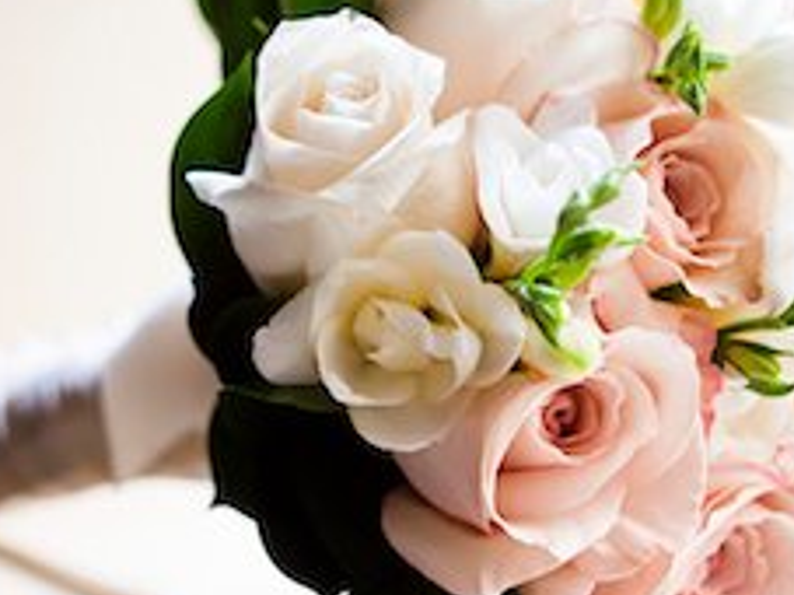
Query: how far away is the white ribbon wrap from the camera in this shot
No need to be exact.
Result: Roughly 29 inches.
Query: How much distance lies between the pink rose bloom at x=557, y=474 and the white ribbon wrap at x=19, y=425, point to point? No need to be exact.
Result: It's about 9 inches.
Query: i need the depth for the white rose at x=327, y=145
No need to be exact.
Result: The depth is 21 inches.
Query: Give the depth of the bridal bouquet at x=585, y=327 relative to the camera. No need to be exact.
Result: The camera is 21 inches from the bridal bouquet at x=585, y=327.
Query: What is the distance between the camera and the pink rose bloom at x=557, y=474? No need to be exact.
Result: The camera is 21 inches from the pink rose bloom at x=557, y=474.
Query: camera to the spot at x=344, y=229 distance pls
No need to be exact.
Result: Approximately 21 inches.
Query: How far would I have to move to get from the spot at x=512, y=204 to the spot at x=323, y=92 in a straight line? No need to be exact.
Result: approx 2 inches
